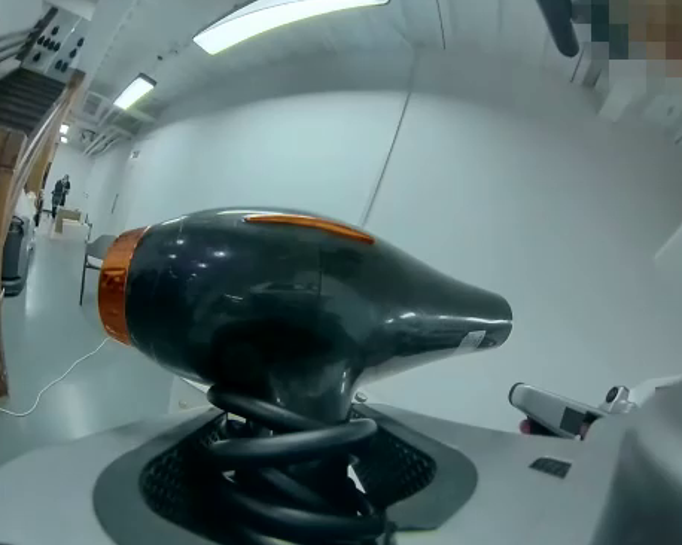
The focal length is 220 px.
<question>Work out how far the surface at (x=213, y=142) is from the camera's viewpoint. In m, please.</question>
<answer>1.568 meters.</answer>
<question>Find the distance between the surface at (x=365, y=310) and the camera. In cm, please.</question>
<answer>9.0 centimeters.</answer>
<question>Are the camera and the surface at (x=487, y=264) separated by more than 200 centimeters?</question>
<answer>No.</answer>
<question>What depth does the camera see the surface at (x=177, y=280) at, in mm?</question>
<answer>68 millimeters.</answer>
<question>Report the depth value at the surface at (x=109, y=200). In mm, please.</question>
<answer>2603 millimeters.</answer>
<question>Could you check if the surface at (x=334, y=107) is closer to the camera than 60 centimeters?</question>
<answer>No.</answer>
